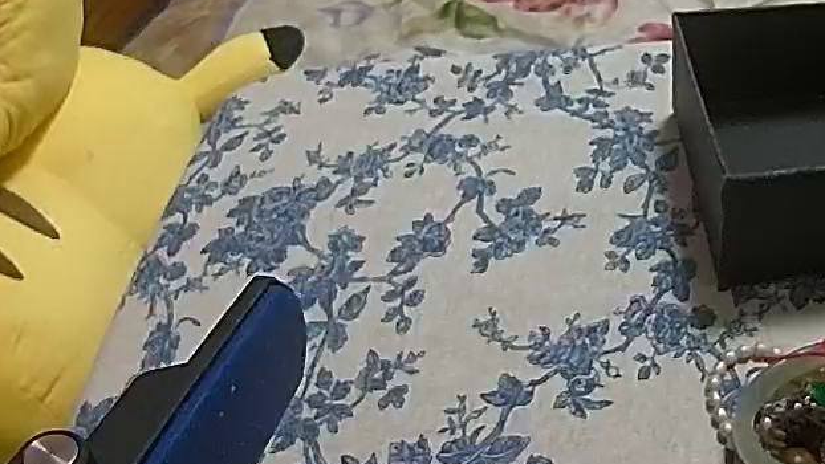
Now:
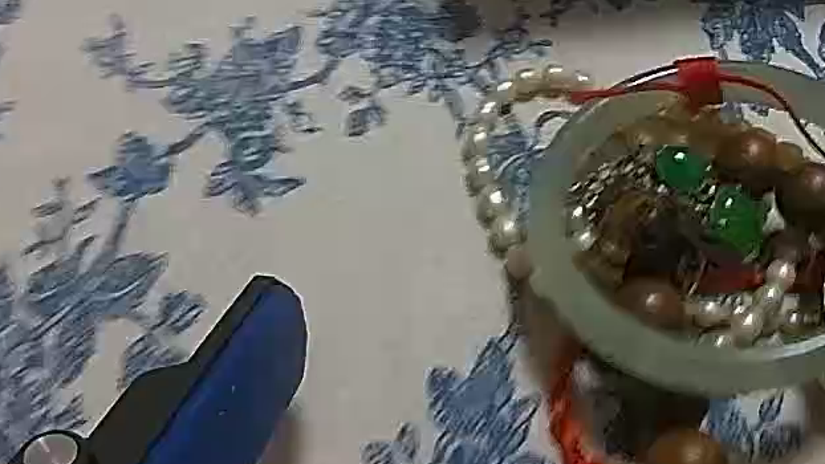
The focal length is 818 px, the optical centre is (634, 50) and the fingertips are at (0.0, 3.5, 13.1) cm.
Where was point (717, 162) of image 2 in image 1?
out of view
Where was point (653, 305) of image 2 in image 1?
[799, 460]
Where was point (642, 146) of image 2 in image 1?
[807, 386]
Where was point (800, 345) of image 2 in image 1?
out of view
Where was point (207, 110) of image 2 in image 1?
[553, 363]
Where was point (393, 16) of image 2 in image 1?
[664, 314]
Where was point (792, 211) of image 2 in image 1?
out of view
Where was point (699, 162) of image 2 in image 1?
out of view
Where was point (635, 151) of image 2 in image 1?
[803, 390]
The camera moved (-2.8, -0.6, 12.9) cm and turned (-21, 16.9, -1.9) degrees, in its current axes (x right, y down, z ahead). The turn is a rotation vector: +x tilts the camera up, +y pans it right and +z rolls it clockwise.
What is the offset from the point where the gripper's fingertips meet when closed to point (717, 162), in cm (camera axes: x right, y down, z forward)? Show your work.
Match in image 1: out of view, so can't triangulate
Depth ≈ 15.3 cm
Right of the camera = (x - centre x) * depth / focal length = (717 - 634) * 15.3 / 818 = 1.6 cm
Down from the camera = (y - centre y) * depth / focal length = (162 - 50) * 15.3 / 818 = 2.1 cm
Offset = (right, down, depth) - fingertips = (1.6, 2.1, 15.3) - (0.0, 3.5, 13.1) = (1.6, -1.4, 2.2) cm
Between the fingers? no
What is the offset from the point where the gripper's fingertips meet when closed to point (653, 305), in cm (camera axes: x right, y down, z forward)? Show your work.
Match in image 1: (799, 460)
Lens distortion: too large to triangulate
Depth ≈ 13.1 cm
Right of the camera = (x - centre x) * depth / focal length = (653 - 634) * 13.1 / 818 = 0.3 cm
Down from the camera = (y - centre y) * depth / focal length = (305 - 50) * 13.1 / 818 = 4.1 cm
Offset = (right, down, depth) - fingertips = (0.3, 4.1, 13.1) - (0.0, 3.5, 13.1) = (0.3, 0.6, 0.0) cm
Between the fingers? yes
